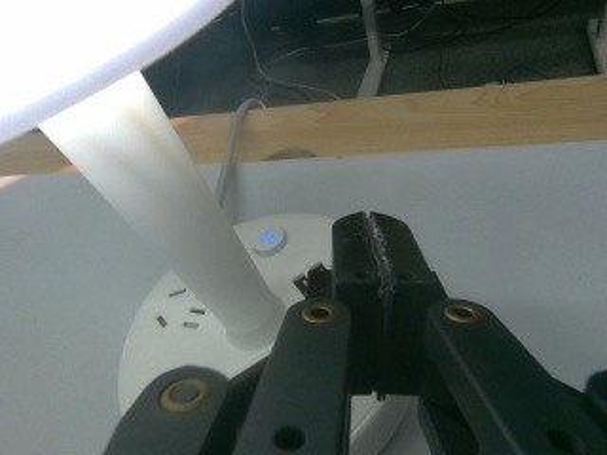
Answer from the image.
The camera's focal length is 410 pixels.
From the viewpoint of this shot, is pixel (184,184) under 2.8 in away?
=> No.
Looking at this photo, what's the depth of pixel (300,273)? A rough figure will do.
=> I'd say 7 in.
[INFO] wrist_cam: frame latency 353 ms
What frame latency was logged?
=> The logged frame latency was 353 ms.
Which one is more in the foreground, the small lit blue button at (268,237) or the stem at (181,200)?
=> Should be the stem.
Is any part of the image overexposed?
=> Yes, the top left corner is washed out to bright white.
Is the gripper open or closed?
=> It looks closed.
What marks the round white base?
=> It has small dark slots like those of a power socket.
